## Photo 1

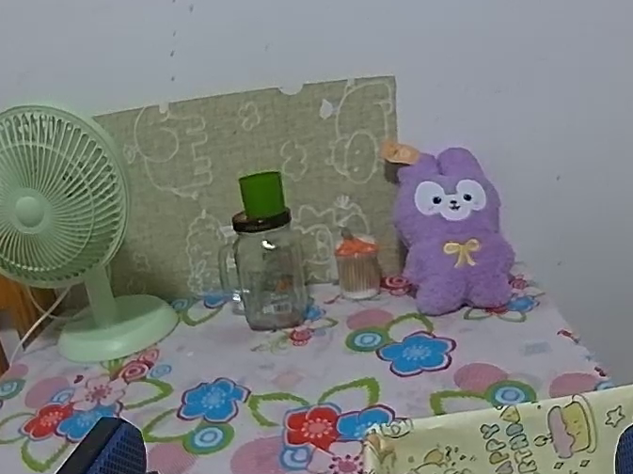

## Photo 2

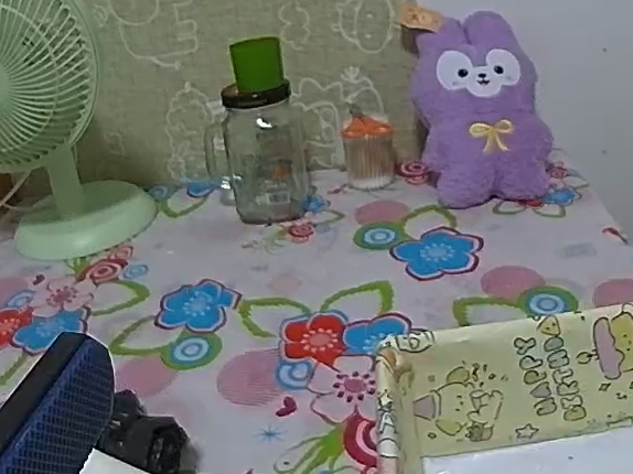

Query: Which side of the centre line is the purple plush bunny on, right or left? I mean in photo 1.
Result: right
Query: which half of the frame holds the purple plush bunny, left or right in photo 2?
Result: right
